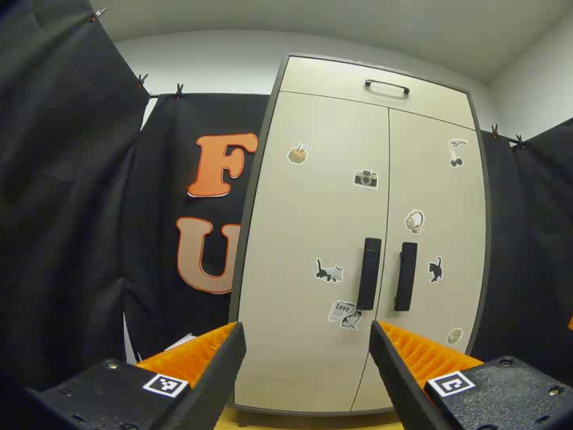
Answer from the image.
What's the z-distance of pixel x=273, y=29 from the camera? Tell me briefly.
Answer:
The camera is 188.6 cm from pixel x=273, y=29.
Given pixel x=250, y=65 and pixel x=482, y=354, return the one closer to the camera. Tell me briefly.
Answer:
Pixel x=482, y=354.
Work out how far pixel x=420, y=348 is from the camera's viewpoint. Tell me briefly.
Answer:
Around 9.9 cm.
